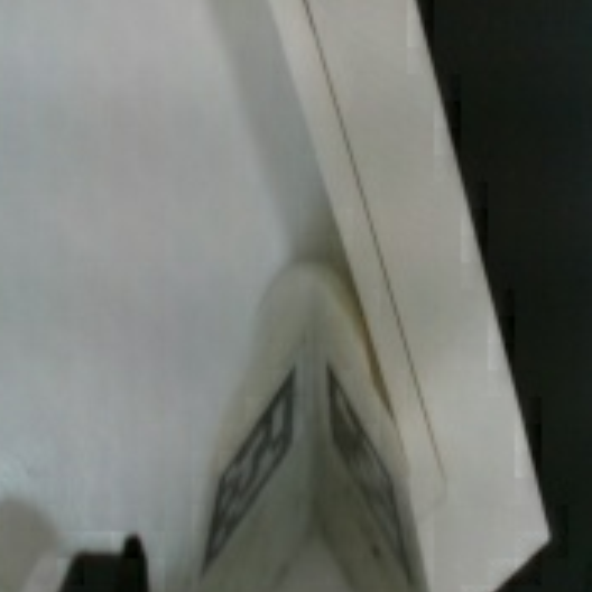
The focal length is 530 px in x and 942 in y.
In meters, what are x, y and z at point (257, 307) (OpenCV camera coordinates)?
(-0.011, 0.002, 0.149)

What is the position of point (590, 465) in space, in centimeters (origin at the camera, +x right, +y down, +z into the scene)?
(9.0, 2.9, 15.7)

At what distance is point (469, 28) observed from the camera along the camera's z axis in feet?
0.453

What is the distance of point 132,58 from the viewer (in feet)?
0.460

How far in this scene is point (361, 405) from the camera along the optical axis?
0.108 m

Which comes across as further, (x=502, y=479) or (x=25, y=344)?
(x=25, y=344)

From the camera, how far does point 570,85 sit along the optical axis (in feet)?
0.459

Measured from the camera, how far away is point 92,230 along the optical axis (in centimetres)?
14.7

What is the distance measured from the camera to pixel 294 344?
0.108 meters

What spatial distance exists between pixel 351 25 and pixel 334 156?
0.016 meters

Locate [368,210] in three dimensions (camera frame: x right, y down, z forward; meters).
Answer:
(0.016, -0.011, 0.119)

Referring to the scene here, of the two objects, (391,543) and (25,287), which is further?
(25,287)

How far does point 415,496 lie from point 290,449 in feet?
0.199

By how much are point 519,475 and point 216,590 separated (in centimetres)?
8.6

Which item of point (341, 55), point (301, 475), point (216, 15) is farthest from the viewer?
point (216, 15)

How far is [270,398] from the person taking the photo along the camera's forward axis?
3.90 inches

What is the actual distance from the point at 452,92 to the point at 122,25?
0.282ft

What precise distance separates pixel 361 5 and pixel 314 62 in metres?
0.012

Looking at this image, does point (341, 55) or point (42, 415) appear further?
point (42, 415)

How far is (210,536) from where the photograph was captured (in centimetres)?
8.9

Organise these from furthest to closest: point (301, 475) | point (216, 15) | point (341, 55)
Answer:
point (216, 15)
point (341, 55)
point (301, 475)

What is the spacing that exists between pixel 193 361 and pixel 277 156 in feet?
0.133

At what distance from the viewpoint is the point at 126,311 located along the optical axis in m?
0.150
